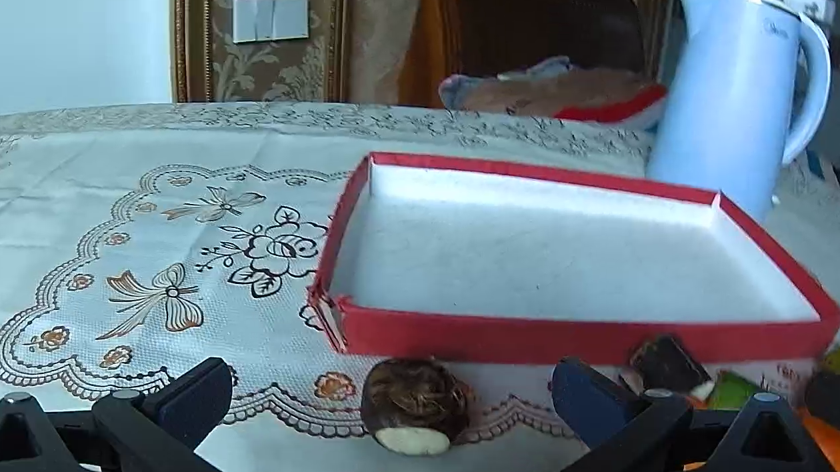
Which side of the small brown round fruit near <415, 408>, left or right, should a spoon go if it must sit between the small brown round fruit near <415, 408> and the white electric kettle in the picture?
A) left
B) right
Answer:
B
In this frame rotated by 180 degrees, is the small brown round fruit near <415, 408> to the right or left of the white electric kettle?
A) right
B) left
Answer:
A
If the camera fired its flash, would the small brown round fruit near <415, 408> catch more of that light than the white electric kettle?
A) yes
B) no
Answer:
A
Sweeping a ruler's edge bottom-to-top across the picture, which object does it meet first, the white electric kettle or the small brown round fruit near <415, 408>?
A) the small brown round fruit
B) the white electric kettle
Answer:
A
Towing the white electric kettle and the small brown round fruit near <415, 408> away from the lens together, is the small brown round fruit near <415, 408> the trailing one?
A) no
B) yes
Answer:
B
